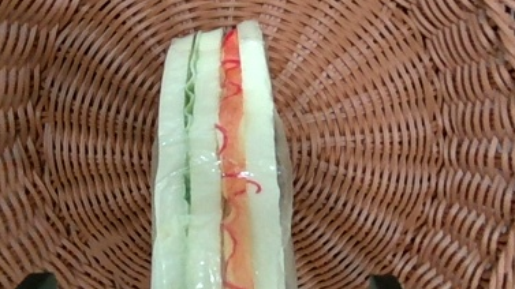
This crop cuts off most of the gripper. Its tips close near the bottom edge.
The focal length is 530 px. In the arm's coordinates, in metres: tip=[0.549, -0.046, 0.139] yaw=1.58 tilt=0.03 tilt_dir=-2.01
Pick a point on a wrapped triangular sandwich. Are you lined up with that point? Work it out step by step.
Wrapped triangular sandwich: pixel (221, 203)
Going straight down, the gripper lands at: (224, 245)
Error right in the picture ≈ -0.002 m
Error up in the picture ≈ 0.012 m
Picture right, in the arm's axes = (cos(yaw), sin(yaw)) = (cos(1.58), sin(1.58)) = (-0.009, 1.000)
Picture up, in the arm's axes = (-sin(yaw), cos(yaw)) = (-1.000, -0.009)
Move = error right · picture right + error up · picture up = -0.002 · (-0.009, 1.000) + 0.012 · (-1.000, -0.009) = (-0.012, -0.002) m
New position = tip + move = (0.549, -0.046) + (-0.012, -0.002) = (0.537, -0.048) m
Distance to move = √((-0.012)² + (-0.002)²) = 0.012 m
Lined up (within 0.02 m)? 0.012 < 0.02, so yes
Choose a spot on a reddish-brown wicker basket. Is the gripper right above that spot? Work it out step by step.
Reddish-brown wicker basket: pixel (403, 25)
Going straight down, the gripper lands at: (224, 245)
Error right in the picture ≈ 0.087 m
Error up in the picture ≈ 0.079 m
Picture right, in the arm's axes = (cos(yaw), sin(yaw)) = (cos(1.58), sin(1.58)) = (-0.009, 1.000)
Picture up, in the arm's axes = (-sin(yaw), cos(yaw)) = (-1.000, -0.009)
Move = error right · picture right + error up · picture up = 0.087 · (-0.009, 1.000) + 0.079 · (-1.000, -0.009) = (-0.080, 0.086) m
New position = tip + move = (0.549, -0.046) + (-0.080, 0.086) = (0.469, 0.040) m
Distance to move = √((-0.080)² + 0.086²) = 0.117 m
Lined up (within 0.02 m)? 0.117 ≥ 0.02, so no
